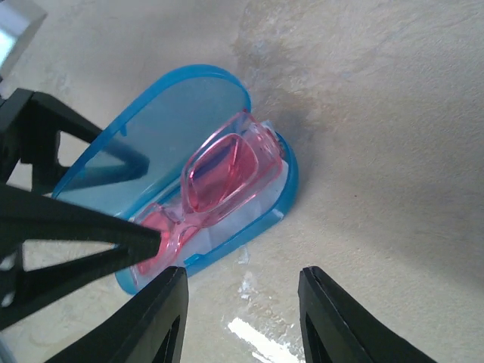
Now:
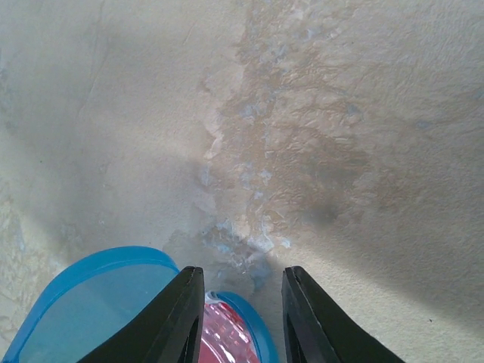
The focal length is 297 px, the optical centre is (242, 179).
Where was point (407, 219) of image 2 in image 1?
[339, 134]
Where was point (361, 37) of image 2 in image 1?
[308, 29]
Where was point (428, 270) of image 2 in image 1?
[353, 163]
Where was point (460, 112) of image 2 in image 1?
[365, 63]
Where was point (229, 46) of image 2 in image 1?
[228, 46]
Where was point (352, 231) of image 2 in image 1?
[306, 148]
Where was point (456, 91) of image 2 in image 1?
[362, 52]
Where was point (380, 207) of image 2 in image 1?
[322, 130]
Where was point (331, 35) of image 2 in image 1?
[290, 30]
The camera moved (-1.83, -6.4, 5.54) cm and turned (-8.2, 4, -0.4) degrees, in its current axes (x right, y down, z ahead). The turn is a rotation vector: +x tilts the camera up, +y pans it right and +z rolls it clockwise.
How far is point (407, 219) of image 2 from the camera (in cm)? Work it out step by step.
Match in image 1: (339, 134)
Lens distortion: small
With the camera's turn undone = (339, 134) rotated by (8.2, -4, 0.4) degrees = (320, 91)
Disparity in y = 91 − 219 = -128 px
Pixels from centre = 91 − 179 = -88 px
Depth = (focal length × move down − pixels from centre × move ahead) / disparity = (297 × (-6.4) − (-88) × 5.54) / (-128) = (-1900.8 − (-487.52)) / (-128) = -1413.28 / (-128) = 11.0 cm
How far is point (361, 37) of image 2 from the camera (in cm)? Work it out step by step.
Match in image 1: (308, 29)
Lens distortion: small
With the camera's turn undone = (308, 29) rotated by (8.2, -4, 0.4) degrees = (293, -26)
Disparity in x = 293 − 361 = -68 px
Pixels from centre = 293 − 242 = 51 px
Depth = (focal length × move right − pixels from centre × move ahead) / disparity = (297 × (-1.83) − 51 × 5.54) / (-68) = (-543.51 − 282.54) / (-68) = -826.05 / (-68) = 12.1 cm
